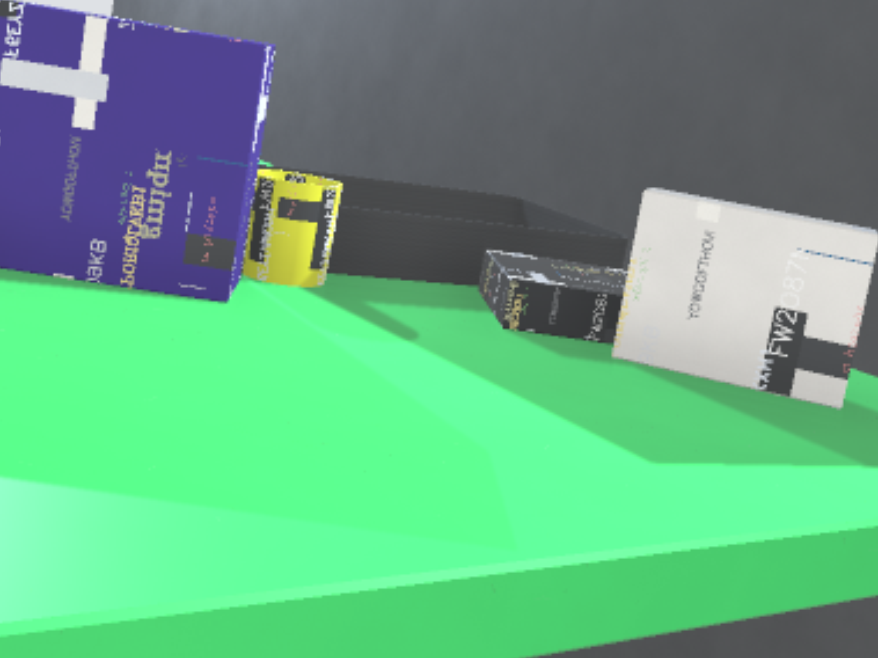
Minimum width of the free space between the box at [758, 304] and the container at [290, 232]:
16 centimetres
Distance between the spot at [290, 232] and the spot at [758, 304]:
24 centimetres
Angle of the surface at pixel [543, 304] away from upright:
0°
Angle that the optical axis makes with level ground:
12°
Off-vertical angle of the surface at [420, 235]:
0°
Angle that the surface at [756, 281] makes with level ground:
90°
